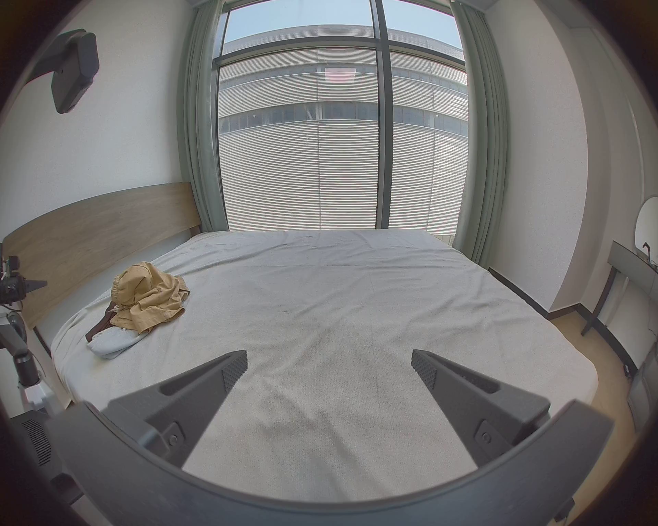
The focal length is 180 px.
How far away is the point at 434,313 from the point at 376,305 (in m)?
0.17

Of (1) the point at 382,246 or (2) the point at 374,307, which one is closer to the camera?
(2) the point at 374,307

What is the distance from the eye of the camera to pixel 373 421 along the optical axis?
0.741 ft

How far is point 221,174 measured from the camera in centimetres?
135.4

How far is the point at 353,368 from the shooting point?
0.33 m

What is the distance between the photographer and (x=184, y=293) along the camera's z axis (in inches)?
21.75

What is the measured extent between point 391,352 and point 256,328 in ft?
1.14

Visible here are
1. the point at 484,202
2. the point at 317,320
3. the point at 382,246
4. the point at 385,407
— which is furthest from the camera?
the point at 484,202

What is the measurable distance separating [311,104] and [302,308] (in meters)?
1.56

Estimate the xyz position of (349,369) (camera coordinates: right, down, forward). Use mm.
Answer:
(45, 217, 326)

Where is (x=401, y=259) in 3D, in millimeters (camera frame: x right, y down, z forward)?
(359, -15, 825)

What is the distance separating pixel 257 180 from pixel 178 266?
0.97 m

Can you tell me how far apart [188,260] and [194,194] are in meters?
0.78

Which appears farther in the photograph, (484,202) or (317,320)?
(484,202)

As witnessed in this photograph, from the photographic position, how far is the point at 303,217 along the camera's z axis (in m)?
1.50

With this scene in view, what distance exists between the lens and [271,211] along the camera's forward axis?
1.48 meters

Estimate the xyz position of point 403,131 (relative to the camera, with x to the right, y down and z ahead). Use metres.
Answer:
(0.596, -1.024, 1.126)

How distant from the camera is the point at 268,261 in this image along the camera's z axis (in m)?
0.83

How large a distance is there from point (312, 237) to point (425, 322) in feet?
2.96

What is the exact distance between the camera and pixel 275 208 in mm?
1473

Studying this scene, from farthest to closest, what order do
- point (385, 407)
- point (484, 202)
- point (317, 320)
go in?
point (484, 202)
point (317, 320)
point (385, 407)

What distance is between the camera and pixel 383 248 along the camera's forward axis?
0.97 metres

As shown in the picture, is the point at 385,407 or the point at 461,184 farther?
the point at 461,184
